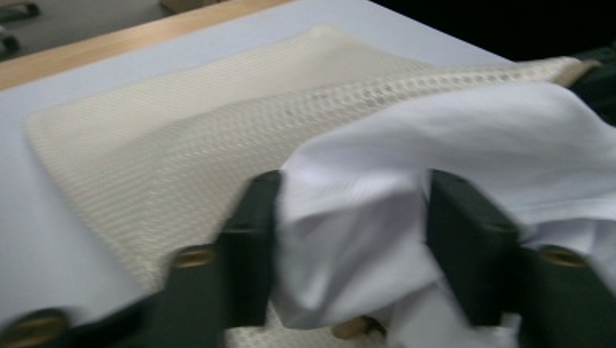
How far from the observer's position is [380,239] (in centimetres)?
9.8

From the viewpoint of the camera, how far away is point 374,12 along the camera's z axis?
1.425 ft

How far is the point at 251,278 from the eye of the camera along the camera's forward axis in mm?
75

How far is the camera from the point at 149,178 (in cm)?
22.9

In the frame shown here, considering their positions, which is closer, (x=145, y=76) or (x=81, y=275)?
(x=81, y=275)

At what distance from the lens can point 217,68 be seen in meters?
0.327

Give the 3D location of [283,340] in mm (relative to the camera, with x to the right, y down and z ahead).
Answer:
(-11, 78, 161)

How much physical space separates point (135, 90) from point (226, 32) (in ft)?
0.430

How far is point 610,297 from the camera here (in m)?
0.055

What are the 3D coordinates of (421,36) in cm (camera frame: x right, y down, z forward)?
(12.9, -15.7, 39.3)

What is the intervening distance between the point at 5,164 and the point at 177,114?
115 millimetres

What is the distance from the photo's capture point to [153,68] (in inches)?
12.95

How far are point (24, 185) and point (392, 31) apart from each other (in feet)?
1.208

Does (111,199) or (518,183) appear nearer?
(518,183)

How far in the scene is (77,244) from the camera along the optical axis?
0.200 metres

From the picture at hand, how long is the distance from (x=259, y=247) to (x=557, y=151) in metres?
0.088

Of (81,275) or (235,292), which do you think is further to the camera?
(81,275)
